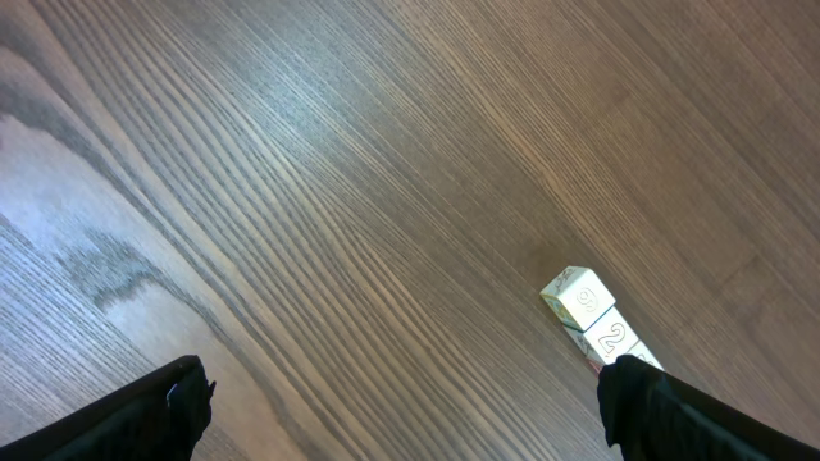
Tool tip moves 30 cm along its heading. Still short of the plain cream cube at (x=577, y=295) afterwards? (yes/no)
No.
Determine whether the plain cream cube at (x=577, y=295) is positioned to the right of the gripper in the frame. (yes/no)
Yes.
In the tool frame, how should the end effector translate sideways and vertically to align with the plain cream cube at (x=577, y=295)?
Right by 10.8 cm; down by 8.4 cm.
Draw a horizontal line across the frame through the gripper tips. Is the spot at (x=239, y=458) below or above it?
Below.
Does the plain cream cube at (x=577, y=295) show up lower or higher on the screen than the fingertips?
Higher.
